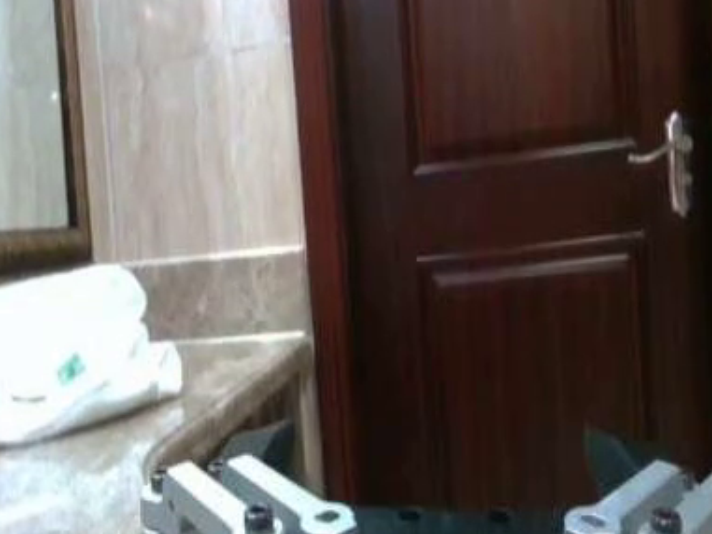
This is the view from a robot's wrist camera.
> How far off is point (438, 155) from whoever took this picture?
120.4 cm.
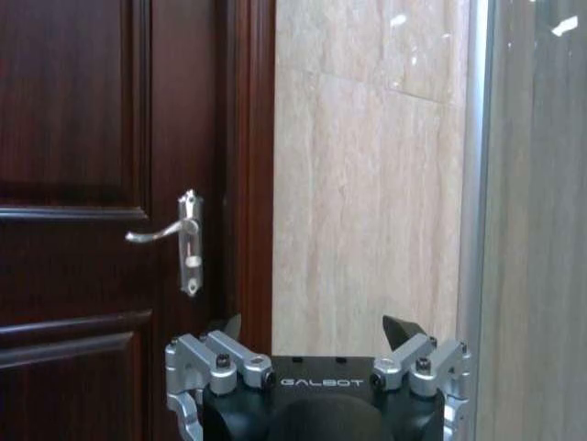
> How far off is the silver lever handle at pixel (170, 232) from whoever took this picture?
55.0 cm.
